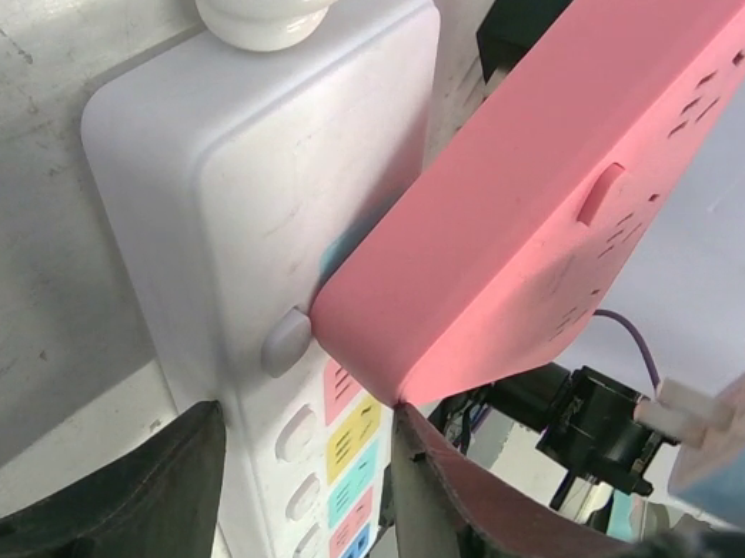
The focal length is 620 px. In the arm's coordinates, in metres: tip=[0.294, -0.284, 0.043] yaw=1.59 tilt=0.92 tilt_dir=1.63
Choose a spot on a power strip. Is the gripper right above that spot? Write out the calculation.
Power strip: at (257, 147)
Going straight down, the gripper lands at: (275, 394)
Gap right in the image ~ 0.001 m
Gap up in the image ~ 0.068 m
Image right, in the arm's axes = (cos(yaw), sin(yaw)) = (cos(1.59), sin(1.59)) = (-0.019, 1.000)
Image up, in the arm's axes = (-sin(yaw), cos(yaw)) = (-1.000, -0.019)
Move = gap right * image right + gap up * image up = 0.001 * (-0.019, 1.000) + 0.068 * (-1.000, -0.019) = (-0.068, 0.000) m
New position = tip + move = (0.294, -0.284) + (-0.068, 0.000) = (0.226, -0.284) m
Length of the move = sqrt((-0.068)**2 + 0.000**2) = 0.068 m
Lined up (within 0.02 m)? 0.068 >= 0.02, so no
